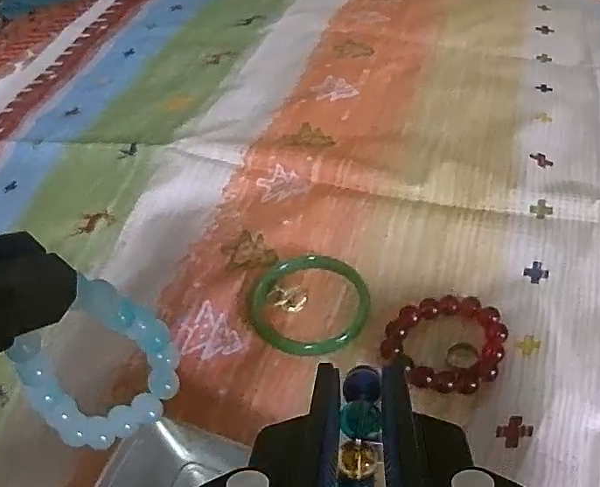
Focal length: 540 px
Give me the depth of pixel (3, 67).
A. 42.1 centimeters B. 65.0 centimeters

B

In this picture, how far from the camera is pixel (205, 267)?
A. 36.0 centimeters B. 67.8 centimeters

A

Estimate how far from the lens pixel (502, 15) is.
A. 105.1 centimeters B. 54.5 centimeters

B

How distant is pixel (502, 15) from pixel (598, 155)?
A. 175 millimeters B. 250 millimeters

B

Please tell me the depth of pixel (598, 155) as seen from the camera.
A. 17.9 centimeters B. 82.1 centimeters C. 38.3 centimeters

C

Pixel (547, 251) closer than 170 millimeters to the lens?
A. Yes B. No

B

